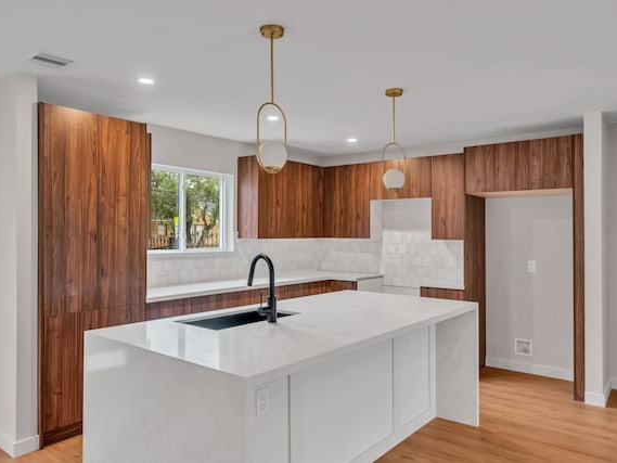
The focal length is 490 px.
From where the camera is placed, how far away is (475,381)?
3616 mm

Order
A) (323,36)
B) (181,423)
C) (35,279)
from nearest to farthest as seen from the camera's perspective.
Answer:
1. (181,423)
2. (323,36)
3. (35,279)

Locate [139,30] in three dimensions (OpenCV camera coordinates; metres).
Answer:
(-0.83, -0.98, 2.39)

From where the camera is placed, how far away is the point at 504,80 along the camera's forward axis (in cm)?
322

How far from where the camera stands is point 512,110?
3987 millimetres

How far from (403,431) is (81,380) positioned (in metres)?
2.22

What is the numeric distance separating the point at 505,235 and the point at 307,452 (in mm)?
3699

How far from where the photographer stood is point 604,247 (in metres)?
4.24

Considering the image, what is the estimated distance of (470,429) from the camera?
11.8 ft

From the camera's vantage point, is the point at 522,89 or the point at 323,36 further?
the point at 522,89

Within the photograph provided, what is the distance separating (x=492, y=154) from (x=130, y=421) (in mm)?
3941

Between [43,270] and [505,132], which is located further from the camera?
[505,132]

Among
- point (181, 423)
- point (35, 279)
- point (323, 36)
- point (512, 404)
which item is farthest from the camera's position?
point (512, 404)

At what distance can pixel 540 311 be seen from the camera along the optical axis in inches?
201

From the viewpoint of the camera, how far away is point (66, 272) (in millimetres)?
3270

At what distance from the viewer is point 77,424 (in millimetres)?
3371

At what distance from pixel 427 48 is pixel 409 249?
11.2ft

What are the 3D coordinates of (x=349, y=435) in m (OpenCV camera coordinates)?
(0.23, 1.14, 2.76)

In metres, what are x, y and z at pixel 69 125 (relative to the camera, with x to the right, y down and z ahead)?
(-1.62, -0.72, 3.29)

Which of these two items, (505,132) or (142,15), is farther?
(505,132)

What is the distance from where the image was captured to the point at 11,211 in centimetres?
312

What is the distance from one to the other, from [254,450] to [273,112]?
2.79 m

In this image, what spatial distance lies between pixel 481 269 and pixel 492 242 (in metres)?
0.32
